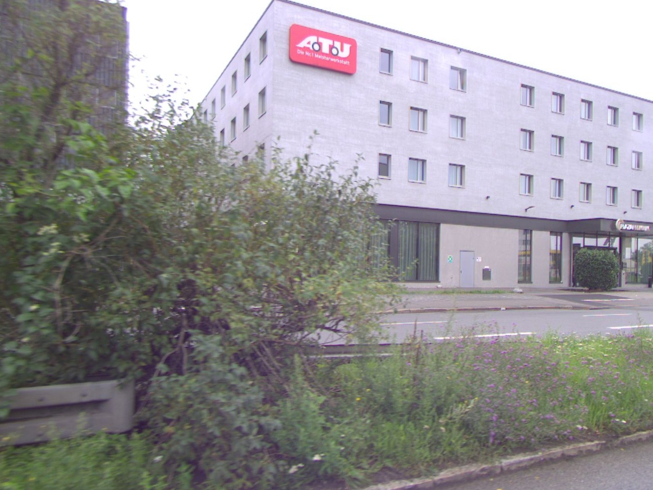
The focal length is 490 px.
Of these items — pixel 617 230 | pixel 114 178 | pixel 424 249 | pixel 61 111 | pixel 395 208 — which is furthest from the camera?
pixel 424 249

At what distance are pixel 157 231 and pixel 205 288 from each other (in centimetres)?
48

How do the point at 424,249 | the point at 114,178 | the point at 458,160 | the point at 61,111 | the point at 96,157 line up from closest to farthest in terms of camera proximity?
the point at 114,178, the point at 96,157, the point at 61,111, the point at 458,160, the point at 424,249

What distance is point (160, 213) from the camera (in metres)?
3.20

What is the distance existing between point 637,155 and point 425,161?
73.4 feet

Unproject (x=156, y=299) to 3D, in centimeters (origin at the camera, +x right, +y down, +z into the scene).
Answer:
(-104, 32, 300)

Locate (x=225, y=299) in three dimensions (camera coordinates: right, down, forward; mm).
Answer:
(-642, 331, 3091)

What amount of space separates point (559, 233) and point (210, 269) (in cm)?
3828

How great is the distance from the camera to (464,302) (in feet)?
65.6

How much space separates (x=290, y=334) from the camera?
3555 millimetres

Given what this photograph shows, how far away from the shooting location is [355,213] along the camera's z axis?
14.5 ft

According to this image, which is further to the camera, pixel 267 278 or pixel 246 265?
pixel 267 278

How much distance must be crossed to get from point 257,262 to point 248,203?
17.7 inches

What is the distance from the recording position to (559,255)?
37.0 m

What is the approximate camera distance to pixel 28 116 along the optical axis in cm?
323

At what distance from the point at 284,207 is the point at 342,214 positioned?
2.70 ft

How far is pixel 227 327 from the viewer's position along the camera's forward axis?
2.92 m

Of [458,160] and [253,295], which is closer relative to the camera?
[253,295]

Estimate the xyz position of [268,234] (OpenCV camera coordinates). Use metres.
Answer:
(-0.46, -0.08, 3.86)

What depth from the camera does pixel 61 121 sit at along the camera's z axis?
123 inches

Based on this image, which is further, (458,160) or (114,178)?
(458,160)

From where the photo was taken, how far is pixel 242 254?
3.36 meters

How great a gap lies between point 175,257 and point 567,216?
128 ft
